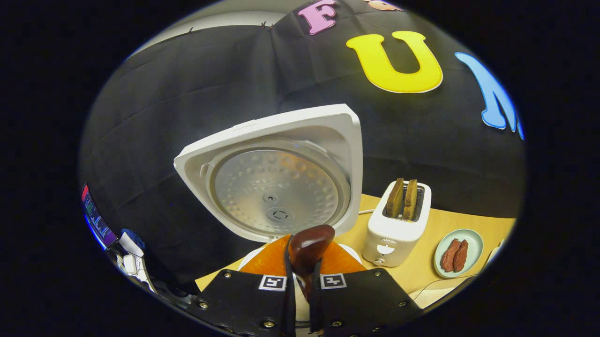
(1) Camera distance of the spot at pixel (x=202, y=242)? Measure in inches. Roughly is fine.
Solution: around 28 in
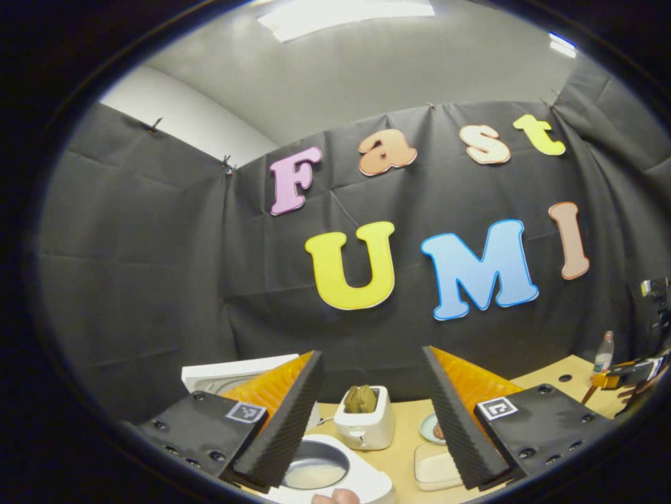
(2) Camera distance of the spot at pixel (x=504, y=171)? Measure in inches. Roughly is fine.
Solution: around 23 in
